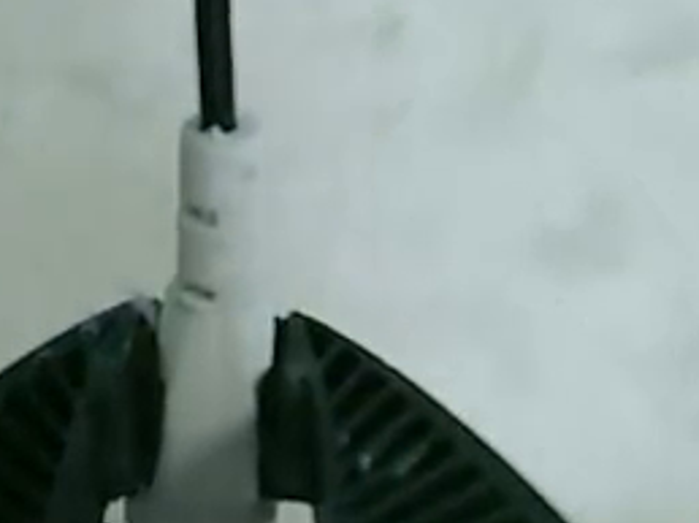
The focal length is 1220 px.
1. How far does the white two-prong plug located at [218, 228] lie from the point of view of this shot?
Roughly 5.1 inches.
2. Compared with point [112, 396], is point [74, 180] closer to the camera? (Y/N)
N.
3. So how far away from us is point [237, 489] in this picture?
Roughly 5.4 inches.
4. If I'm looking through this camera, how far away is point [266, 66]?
Roughly 7.7 inches.
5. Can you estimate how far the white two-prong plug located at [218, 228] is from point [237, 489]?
Roughly 1.2 inches.
